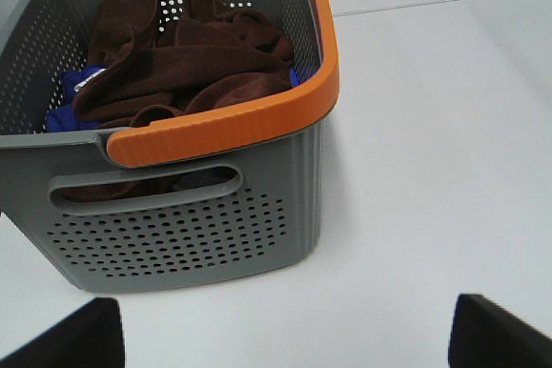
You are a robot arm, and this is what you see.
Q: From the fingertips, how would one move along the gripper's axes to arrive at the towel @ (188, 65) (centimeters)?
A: Left 8.3 cm, up 4.0 cm and forward 34.3 cm.
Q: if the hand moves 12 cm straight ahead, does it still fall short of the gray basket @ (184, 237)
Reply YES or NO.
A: YES.
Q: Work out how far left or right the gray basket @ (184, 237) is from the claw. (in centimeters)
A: Left 7.3 cm.
